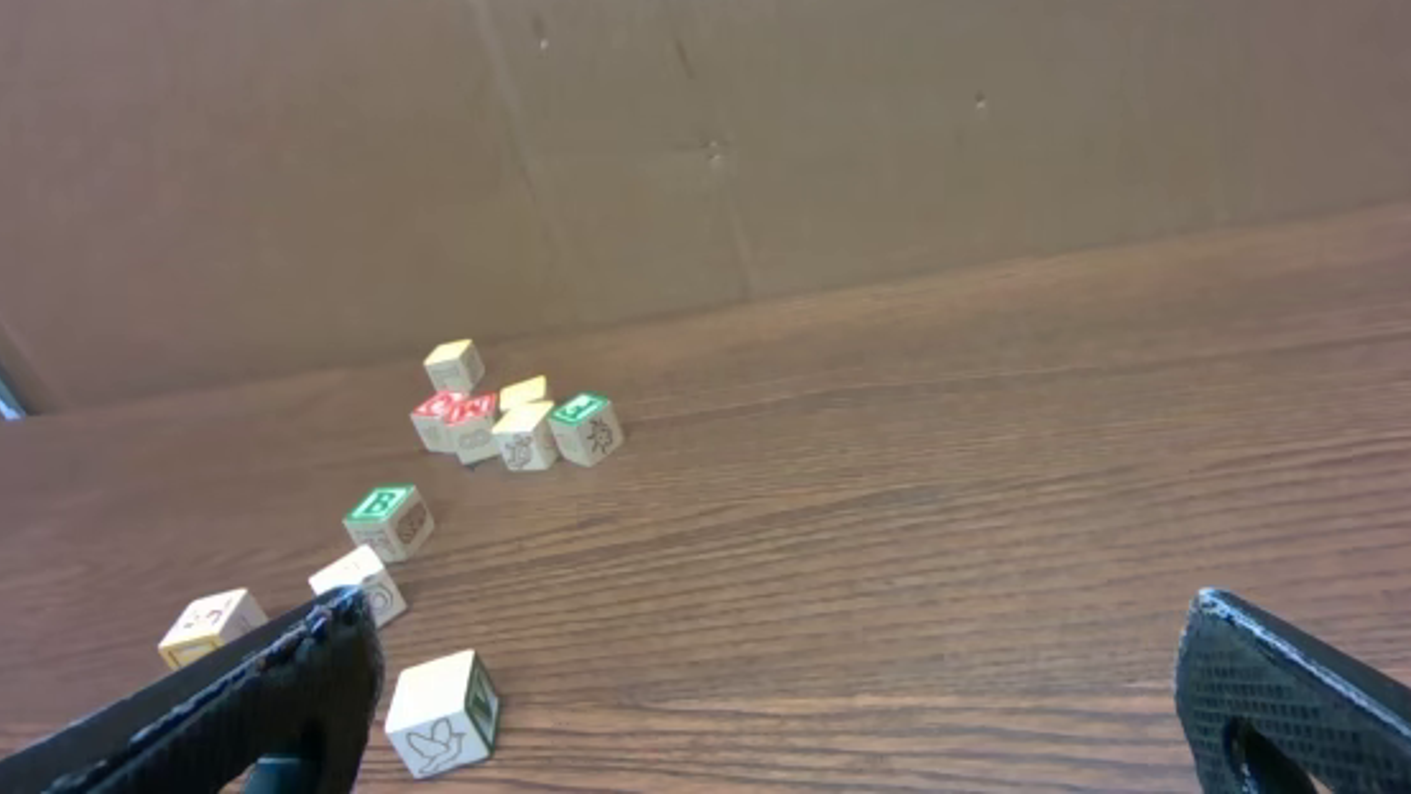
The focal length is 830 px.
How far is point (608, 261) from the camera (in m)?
0.657
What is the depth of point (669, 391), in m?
0.551
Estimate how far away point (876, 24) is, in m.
0.541
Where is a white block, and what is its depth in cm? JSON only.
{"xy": [442, 705], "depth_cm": 30.8}
